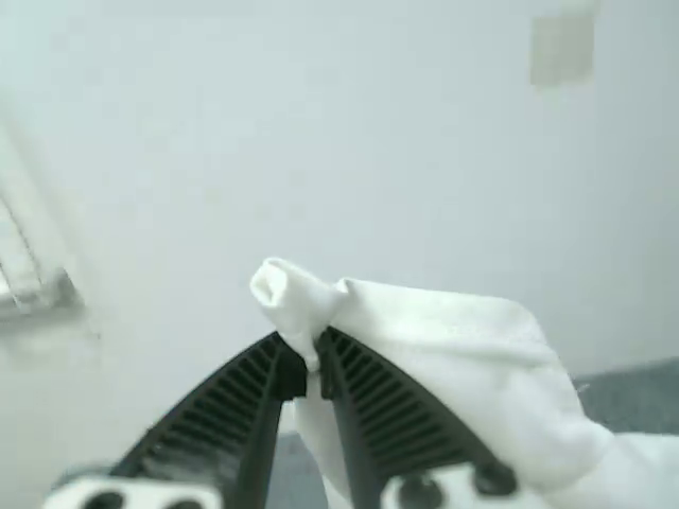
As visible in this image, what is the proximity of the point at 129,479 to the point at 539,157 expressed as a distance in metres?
0.487

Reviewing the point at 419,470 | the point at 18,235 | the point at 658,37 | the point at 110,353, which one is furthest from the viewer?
the point at 110,353

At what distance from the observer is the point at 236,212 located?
0.499m

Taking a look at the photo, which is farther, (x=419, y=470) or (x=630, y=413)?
(x=630, y=413)

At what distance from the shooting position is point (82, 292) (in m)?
0.531

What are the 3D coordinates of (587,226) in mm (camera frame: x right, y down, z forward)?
(264, -31, 508)

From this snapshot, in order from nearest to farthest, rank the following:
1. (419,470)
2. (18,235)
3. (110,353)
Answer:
(419,470) → (18,235) → (110,353)

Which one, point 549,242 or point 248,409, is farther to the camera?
point 549,242

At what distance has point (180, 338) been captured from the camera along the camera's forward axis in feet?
1.833

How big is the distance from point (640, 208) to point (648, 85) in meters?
0.123

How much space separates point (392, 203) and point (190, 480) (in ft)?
1.432

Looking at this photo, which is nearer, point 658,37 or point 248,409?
point 248,409

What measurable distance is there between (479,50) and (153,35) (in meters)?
0.294

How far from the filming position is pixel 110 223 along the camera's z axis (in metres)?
0.500

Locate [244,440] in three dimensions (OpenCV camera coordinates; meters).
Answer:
(-0.017, 0.034, 0.089)

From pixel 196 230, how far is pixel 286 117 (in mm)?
153

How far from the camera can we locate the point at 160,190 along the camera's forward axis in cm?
48.7

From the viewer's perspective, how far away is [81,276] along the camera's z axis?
1.715 ft

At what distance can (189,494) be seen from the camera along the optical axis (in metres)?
0.072

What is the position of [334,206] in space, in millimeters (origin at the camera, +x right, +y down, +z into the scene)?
(-3, -52, 498)

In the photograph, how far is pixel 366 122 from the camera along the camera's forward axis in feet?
1.523

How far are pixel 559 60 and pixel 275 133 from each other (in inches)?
10.80

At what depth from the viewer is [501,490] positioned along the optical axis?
7.3 centimetres
